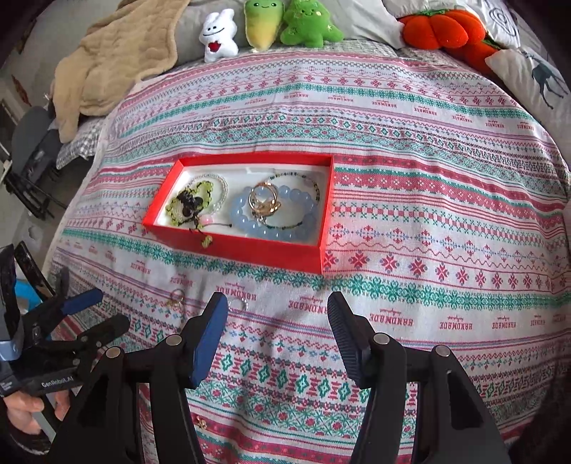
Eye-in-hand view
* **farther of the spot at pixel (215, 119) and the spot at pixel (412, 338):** the spot at pixel (215, 119)
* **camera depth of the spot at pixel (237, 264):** 21.2 centimetres
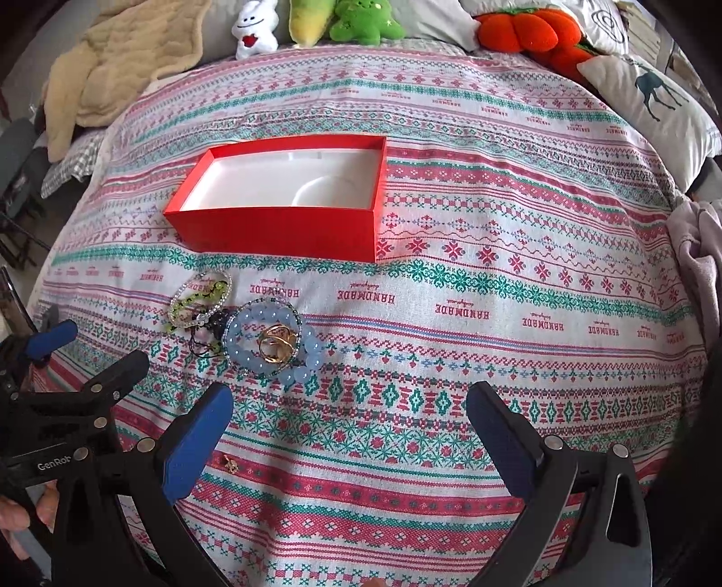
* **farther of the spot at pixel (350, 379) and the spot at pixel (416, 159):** the spot at pixel (416, 159)
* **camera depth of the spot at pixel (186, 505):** 13.4 centimetres
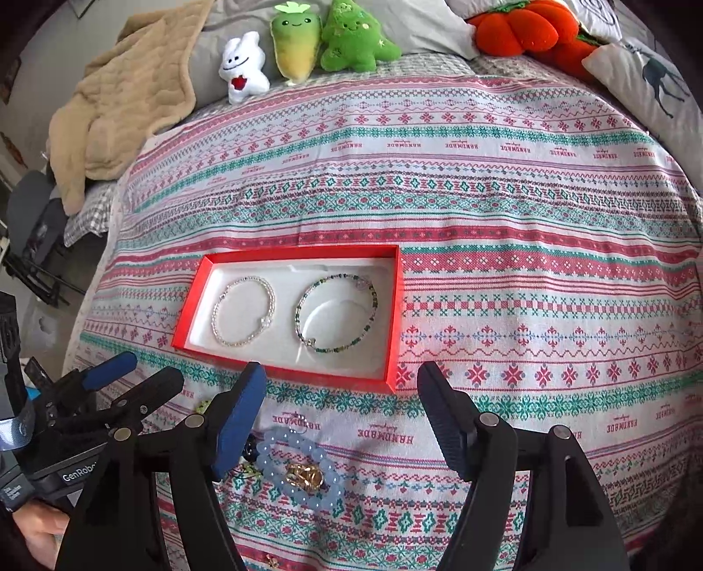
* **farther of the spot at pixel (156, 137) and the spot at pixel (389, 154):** the spot at pixel (156, 137)
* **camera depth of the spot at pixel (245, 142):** 36.7 centimetres
